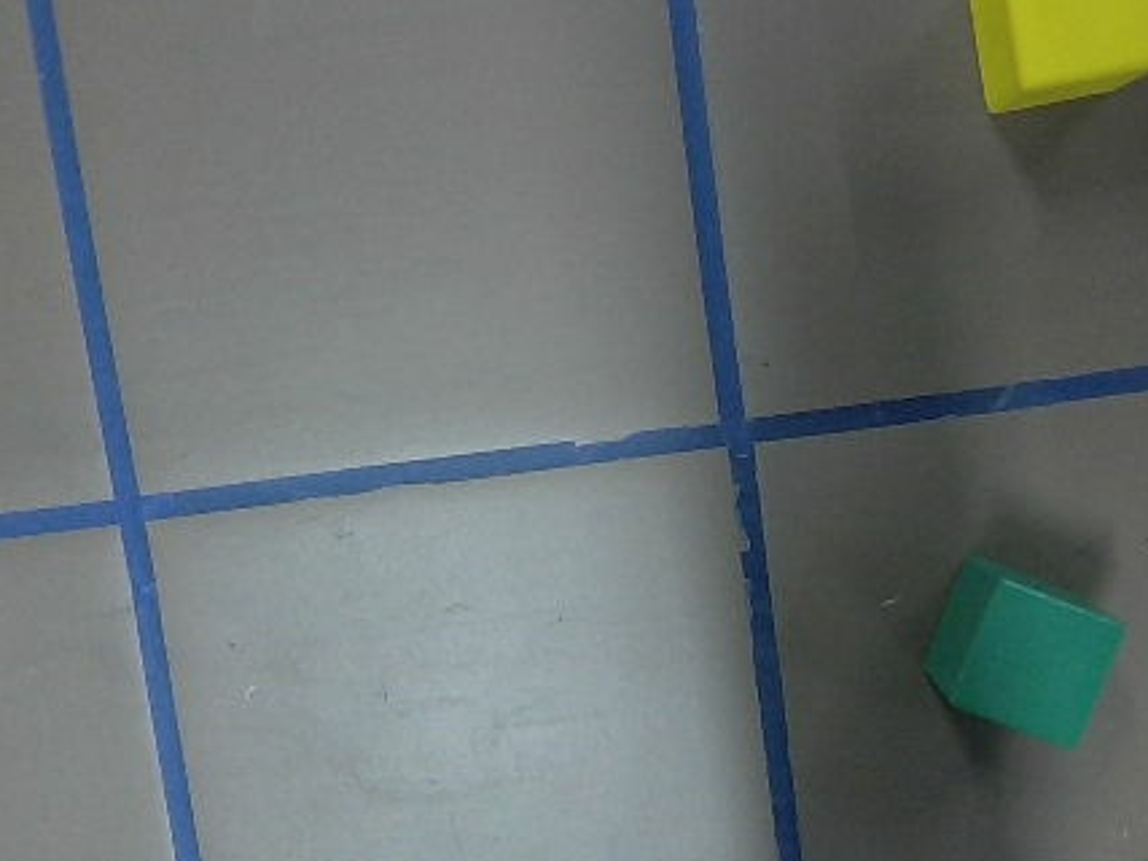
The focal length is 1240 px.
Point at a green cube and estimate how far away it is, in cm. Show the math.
Location: (1020, 657)
Edges: (942, 622), (1104, 687)
Size in the image = √((1104 - 942)² + (687 - 622)²) = 175 px
Physical size ≈ 6.2 cm
Distance = focal length · physical size / size in the image = 1240 · 6.2 / 175 = 43.9 cm
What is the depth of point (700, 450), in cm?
48.5
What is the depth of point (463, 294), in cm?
47.9
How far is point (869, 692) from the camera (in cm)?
49.4
